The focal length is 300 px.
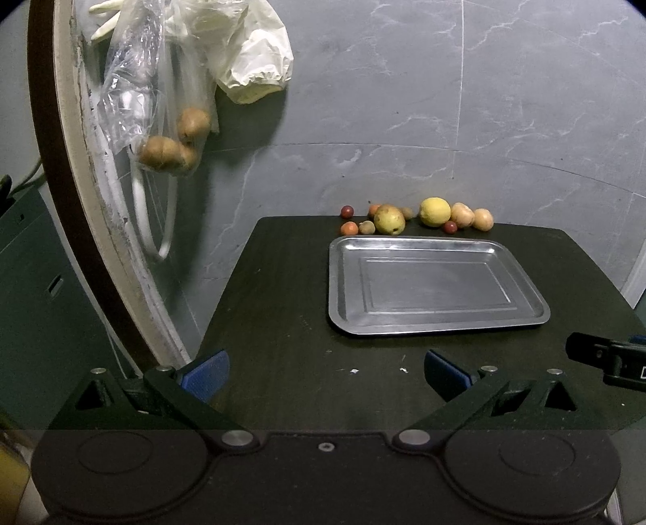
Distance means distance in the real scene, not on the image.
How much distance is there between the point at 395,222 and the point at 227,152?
1.058 feet

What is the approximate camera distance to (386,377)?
0.957 ft

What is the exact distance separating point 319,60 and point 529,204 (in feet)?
1.621

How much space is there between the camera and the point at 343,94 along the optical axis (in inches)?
17.06

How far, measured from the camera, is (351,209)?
0.546 m

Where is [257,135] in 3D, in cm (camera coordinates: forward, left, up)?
(47.8, 12.6, 25.1)

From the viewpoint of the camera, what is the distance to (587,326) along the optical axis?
0.319 m

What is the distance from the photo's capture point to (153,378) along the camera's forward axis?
0.082 meters

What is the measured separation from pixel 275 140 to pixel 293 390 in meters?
0.409

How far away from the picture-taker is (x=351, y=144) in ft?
1.599

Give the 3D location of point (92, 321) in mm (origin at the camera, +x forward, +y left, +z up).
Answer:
(703, 716, -127)

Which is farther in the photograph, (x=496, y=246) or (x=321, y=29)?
(x=496, y=246)

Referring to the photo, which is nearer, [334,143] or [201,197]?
[334,143]

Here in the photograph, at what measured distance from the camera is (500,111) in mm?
424

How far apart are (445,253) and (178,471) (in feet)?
1.563

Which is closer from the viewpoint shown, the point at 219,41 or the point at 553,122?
the point at 219,41

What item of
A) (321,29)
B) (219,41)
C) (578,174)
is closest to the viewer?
(219,41)

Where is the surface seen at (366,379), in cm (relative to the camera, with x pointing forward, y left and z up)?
(29.1, -3.6, -10.0)

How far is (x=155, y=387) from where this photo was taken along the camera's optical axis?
78 millimetres

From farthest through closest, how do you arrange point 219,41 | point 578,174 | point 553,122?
point 578,174 > point 553,122 > point 219,41

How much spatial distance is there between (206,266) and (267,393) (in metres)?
0.454

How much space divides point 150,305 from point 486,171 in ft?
2.454

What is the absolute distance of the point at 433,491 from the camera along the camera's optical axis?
0.042 metres
